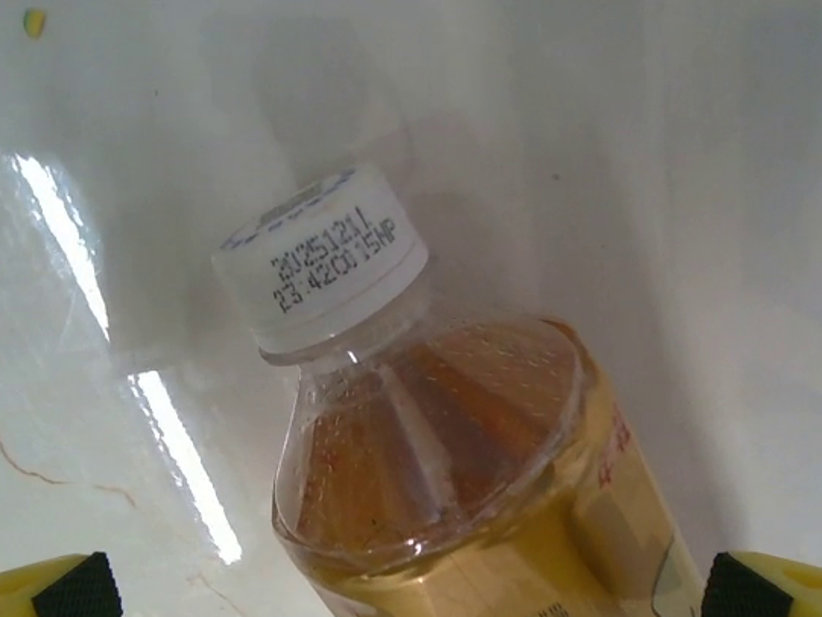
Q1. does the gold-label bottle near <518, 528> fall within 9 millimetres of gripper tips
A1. Nope

